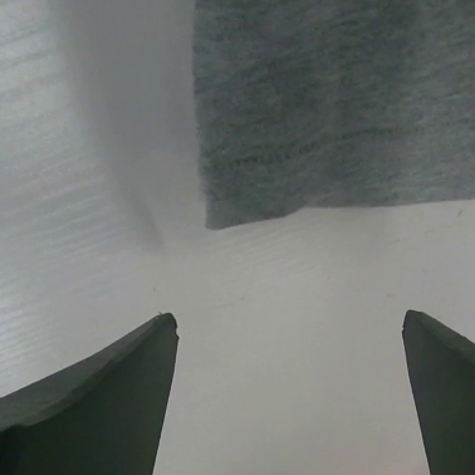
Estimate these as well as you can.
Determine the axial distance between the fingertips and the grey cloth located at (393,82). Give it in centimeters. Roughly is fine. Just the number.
5
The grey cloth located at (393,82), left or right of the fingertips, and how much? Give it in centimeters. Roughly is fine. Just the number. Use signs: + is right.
3
